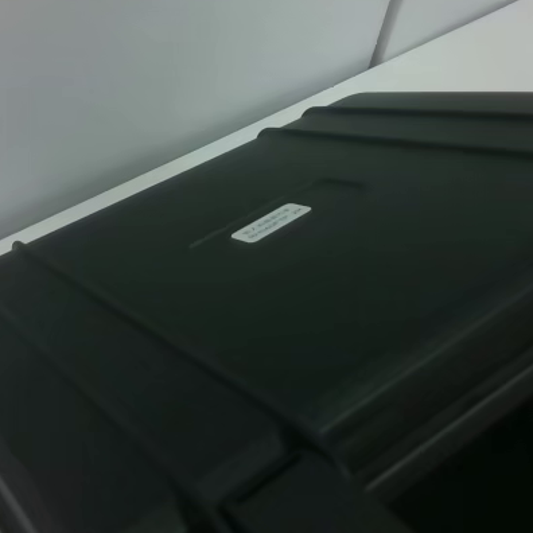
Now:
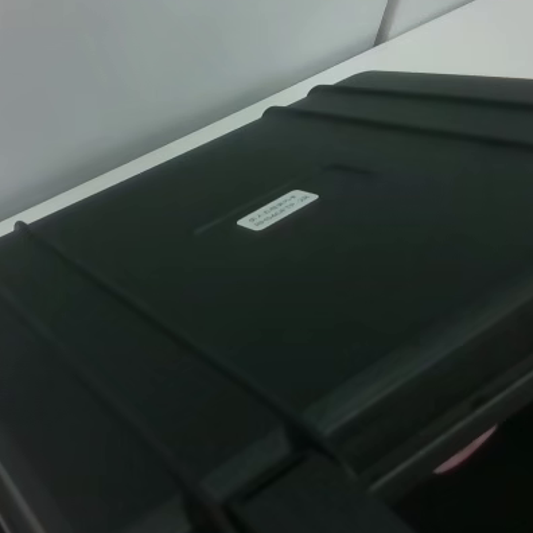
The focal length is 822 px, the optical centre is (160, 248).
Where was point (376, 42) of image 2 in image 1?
[371, 64]
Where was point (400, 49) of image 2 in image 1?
[395, 70]
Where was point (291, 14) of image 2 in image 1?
[286, 36]
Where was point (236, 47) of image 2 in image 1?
[232, 69]
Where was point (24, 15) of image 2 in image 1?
[21, 39]
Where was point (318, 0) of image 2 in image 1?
[313, 23]
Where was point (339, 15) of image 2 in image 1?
[335, 37]
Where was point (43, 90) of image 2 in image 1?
[40, 112]
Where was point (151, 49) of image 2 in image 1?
[147, 71]
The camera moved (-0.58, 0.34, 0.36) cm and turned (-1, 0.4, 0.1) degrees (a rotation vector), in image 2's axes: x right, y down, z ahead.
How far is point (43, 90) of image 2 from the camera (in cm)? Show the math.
Match in image 1: (40, 112)
Lens distortion: small
Corrected for the turn = (40, 112) rotated by (1, -0.4, -0.1) degrees = (34, 97)
Disparity in x = 34 - 43 = -9 px, too small to triangulate
Depth ≈ 44.8 cm
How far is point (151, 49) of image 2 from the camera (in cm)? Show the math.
Match in image 1: (147, 71)
Lens distortion: small
Corrected for the turn = (147, 71) rotated by (1, -0.4, -0.1) degrees = (141, 56)
Disparity in x = 141 - 151 = -10 px
Pixels from centre = 141 - 160 = -19 px
Depth = (focal length · move right - pixels from centre · move ahead) / disparity = (822 · (-0.58) - (-19) · 0.36) / (-10) = (-476.76 - (-6.84)) / (-10) = -469.92 / (-10) = 47.0 cm
